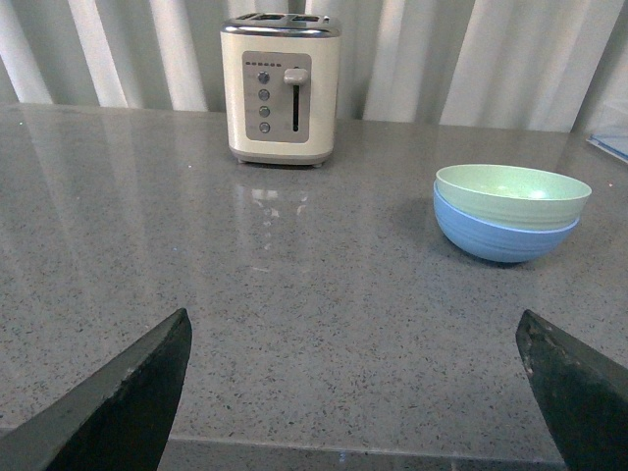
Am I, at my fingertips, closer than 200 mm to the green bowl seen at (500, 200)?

no

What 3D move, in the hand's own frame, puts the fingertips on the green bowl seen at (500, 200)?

right: 14.6 cm, down: 6.2 cm, forward: 21.8 cm

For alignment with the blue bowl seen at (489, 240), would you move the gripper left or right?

right

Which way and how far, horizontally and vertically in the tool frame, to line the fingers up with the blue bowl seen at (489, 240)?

right: 14.8 cm, down: 10.4 cm

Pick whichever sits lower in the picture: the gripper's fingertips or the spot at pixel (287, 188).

the gripper's fingertips

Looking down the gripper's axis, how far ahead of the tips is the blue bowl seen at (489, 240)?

22.3 cm

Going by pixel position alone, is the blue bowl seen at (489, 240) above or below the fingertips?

above

